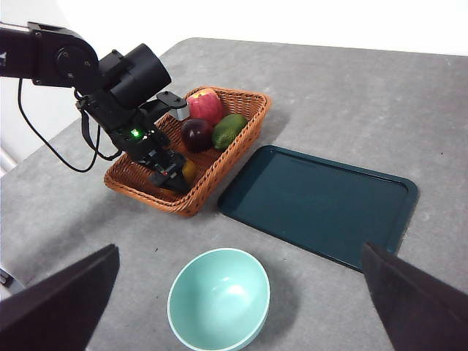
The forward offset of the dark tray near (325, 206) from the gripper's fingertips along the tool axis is 33 cm.
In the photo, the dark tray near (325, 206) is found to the right of the gripper.
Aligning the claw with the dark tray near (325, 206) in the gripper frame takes 13 cm right and 15 cm down.
